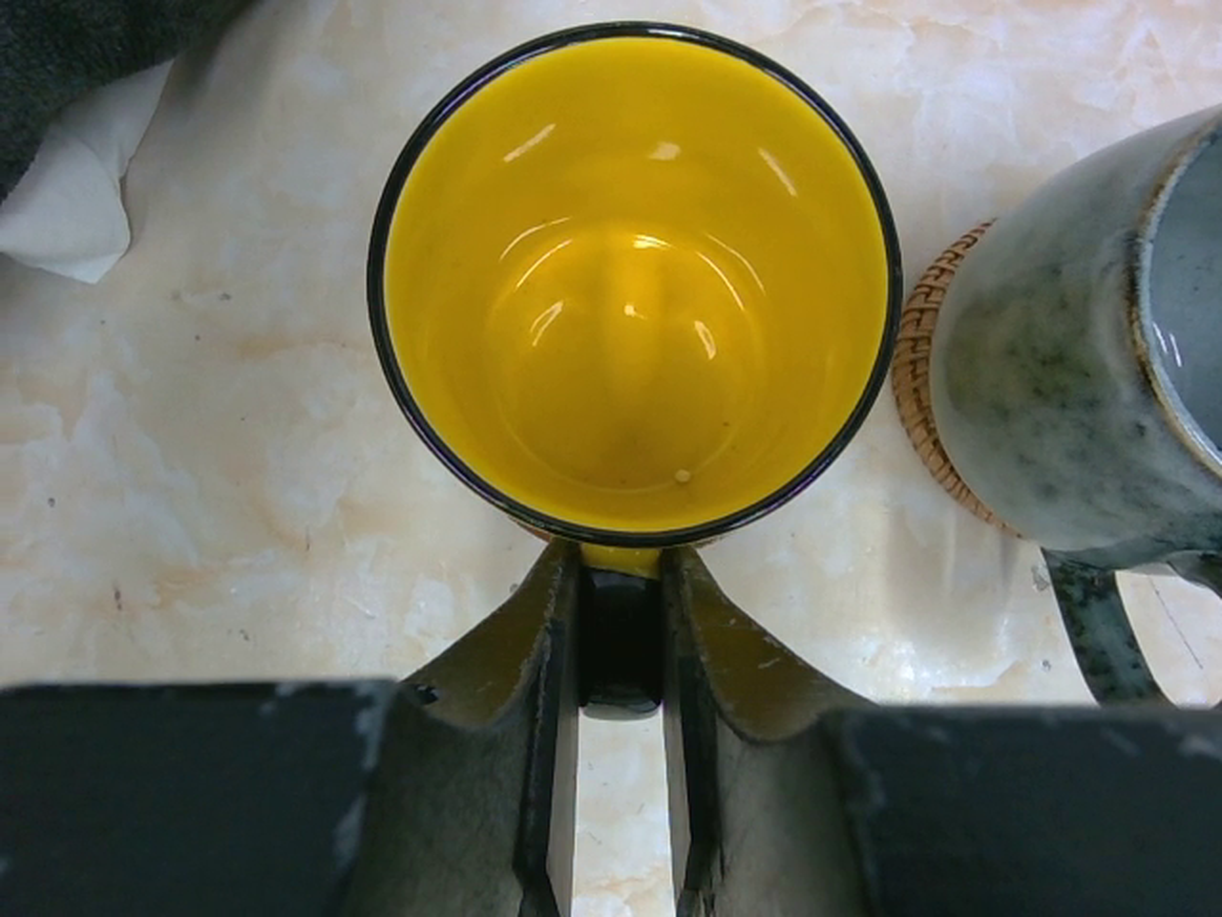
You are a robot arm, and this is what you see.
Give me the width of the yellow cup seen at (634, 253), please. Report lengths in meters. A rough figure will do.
around 0.09 meters
